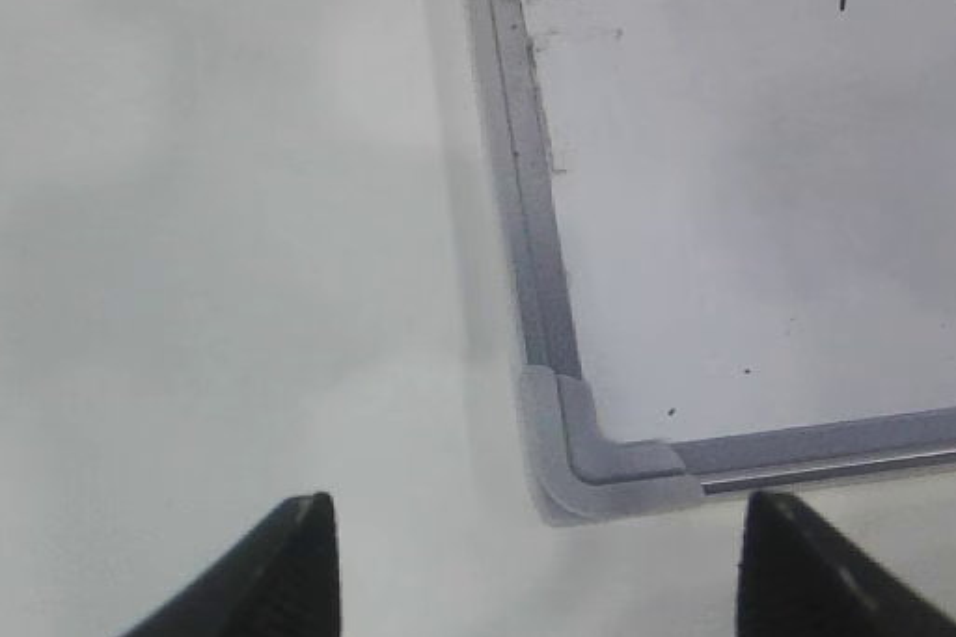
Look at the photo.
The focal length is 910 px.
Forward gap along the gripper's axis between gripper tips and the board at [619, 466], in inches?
approximately 5.4 inches
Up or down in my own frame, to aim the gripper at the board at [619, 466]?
down
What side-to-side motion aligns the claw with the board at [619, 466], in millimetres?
right by 26 millimetres
